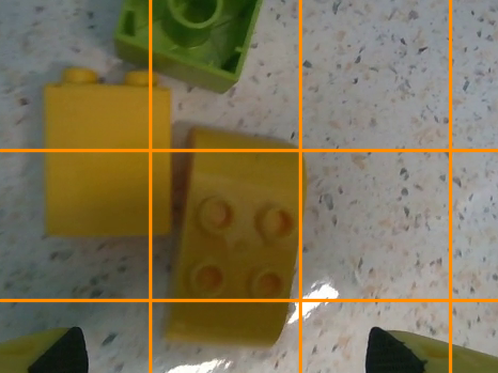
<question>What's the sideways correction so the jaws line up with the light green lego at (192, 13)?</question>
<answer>0.4 in to the left</answer>
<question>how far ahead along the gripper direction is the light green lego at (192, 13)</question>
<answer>2.1 in</answer>
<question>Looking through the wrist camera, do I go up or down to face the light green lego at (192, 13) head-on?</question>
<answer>Up</answer>
